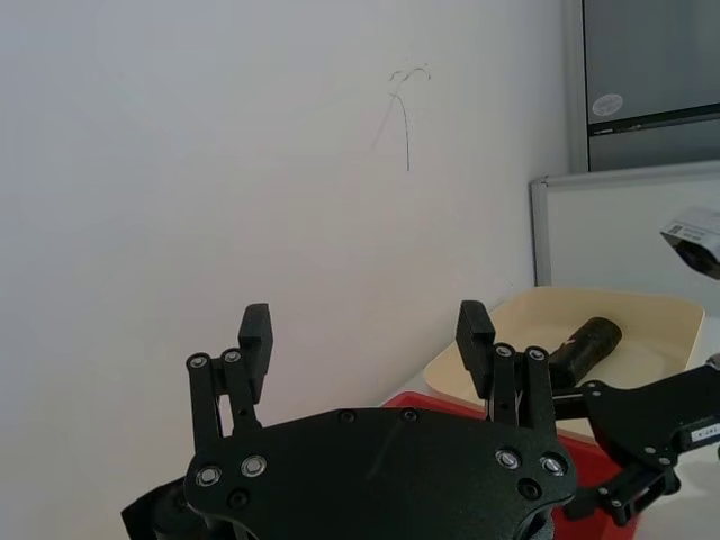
Q1. Estimate the camera's range to the spot at (x=270, y=522). (in cm) Roughly is fine. Tell me briefly.
A1. About 10 centimeters.

Q2. Guess how far the spot at (x=210, y=513) is from the lens. (in cm) Roughly is fine. Answer in a sentence.
A2. I'd say 10 centimeters.

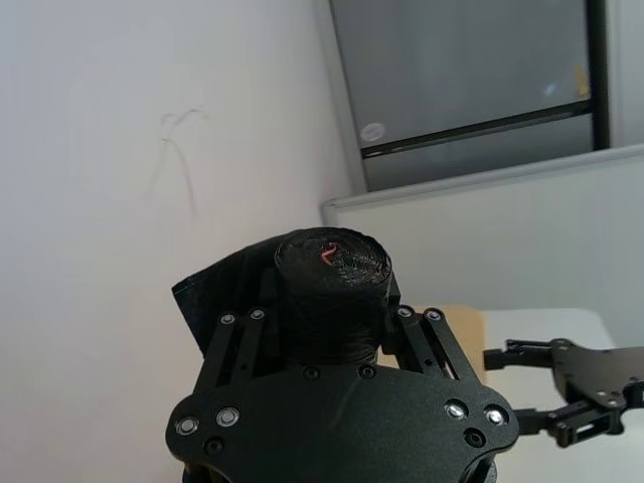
Q3. Estimate the camera's range to the spot at (x=412, y=55). (in cm) Roughly is fine. Tell me briefly.
A3. About 119 centimeters.

Q4. Guess how far the spot at (x=590, y=466) is from the lens. (in cm) Roughly is fine. Answer in a sentence.
A4. I'd say 48 centimeters.

